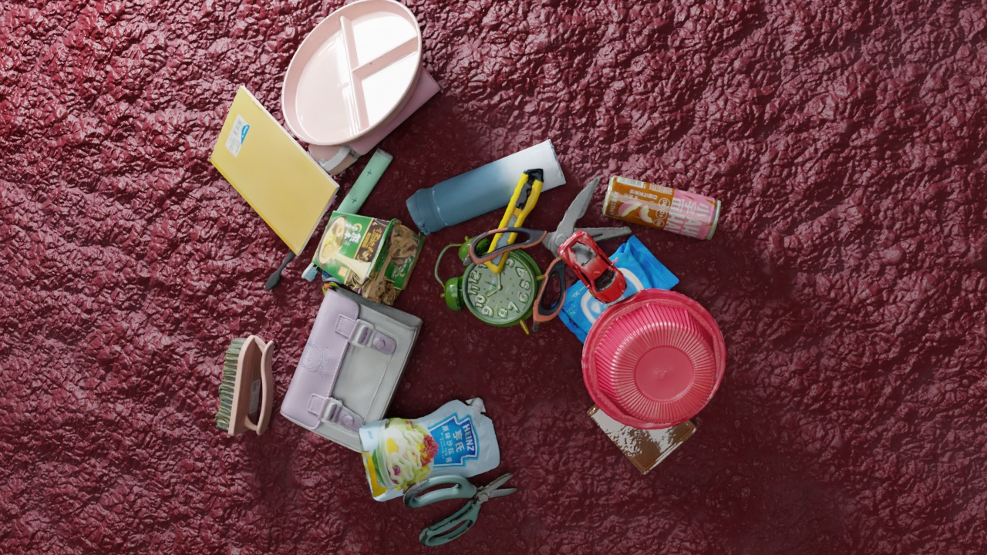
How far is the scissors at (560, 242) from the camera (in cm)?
92.9
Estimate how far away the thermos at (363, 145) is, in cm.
98.4
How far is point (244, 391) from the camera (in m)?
1.016
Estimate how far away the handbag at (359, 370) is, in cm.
99.9
